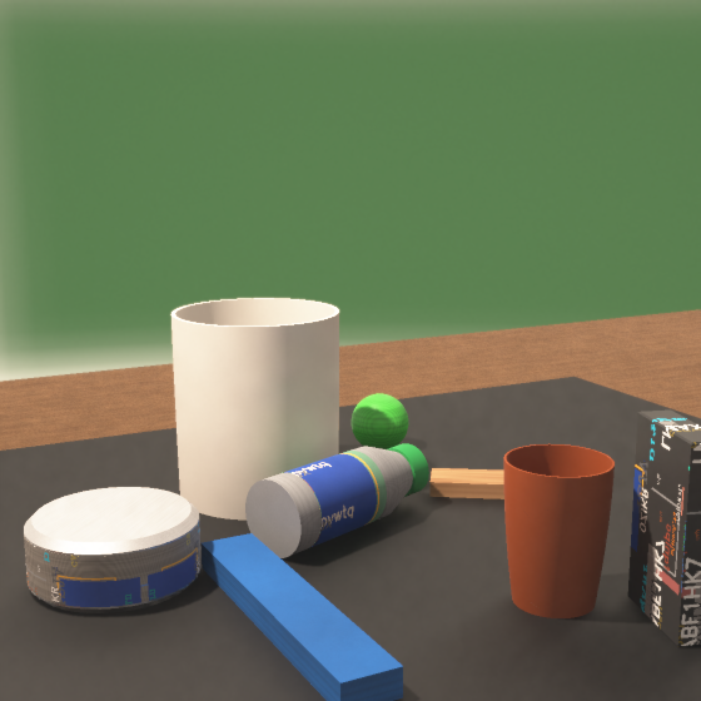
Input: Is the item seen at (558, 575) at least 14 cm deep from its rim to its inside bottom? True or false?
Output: false
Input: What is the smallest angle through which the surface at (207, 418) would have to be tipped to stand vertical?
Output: 1°
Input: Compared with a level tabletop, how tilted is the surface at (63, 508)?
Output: 0°
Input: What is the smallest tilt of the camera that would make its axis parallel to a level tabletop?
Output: 12°
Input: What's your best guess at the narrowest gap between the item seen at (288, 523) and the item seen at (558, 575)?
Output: 9 cm
